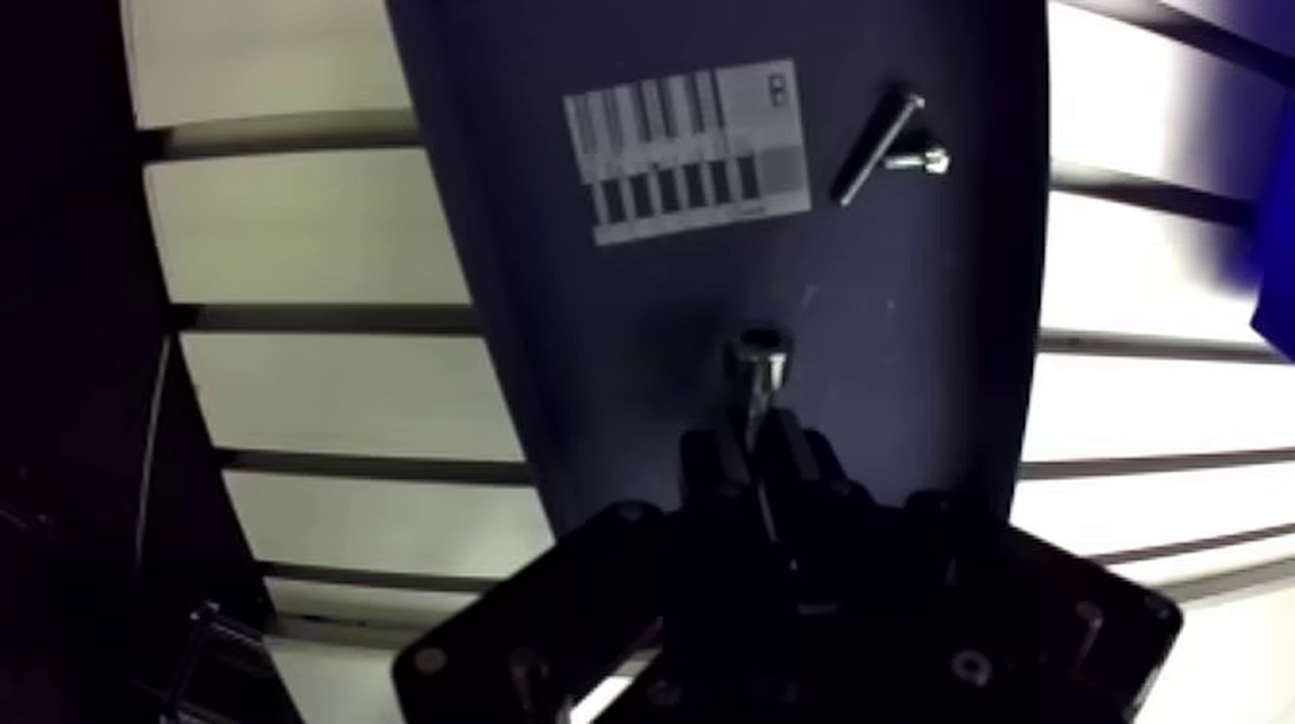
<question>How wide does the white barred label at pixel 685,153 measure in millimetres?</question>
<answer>50</answer>
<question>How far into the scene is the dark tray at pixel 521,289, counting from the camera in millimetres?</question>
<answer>173</answer>
